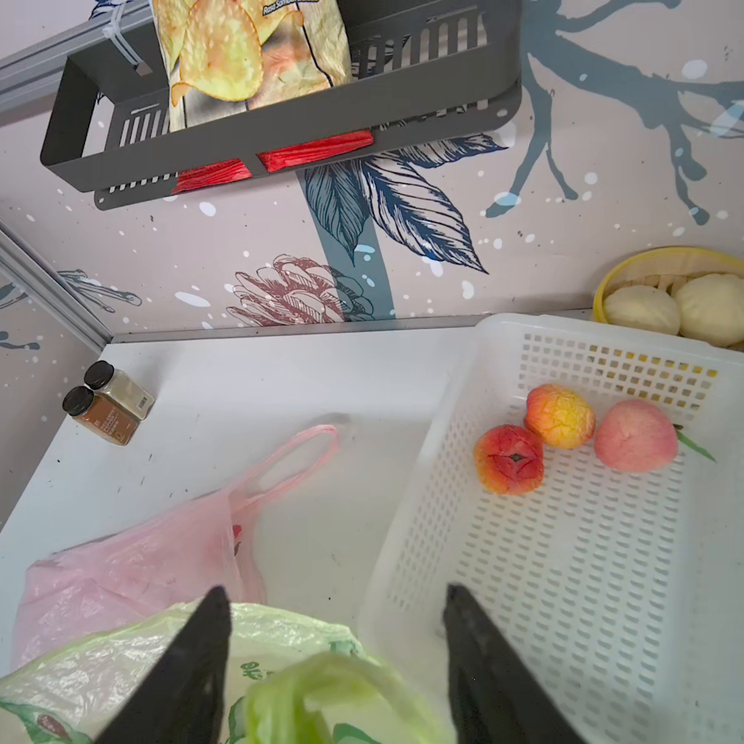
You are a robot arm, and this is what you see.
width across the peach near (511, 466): 7cm
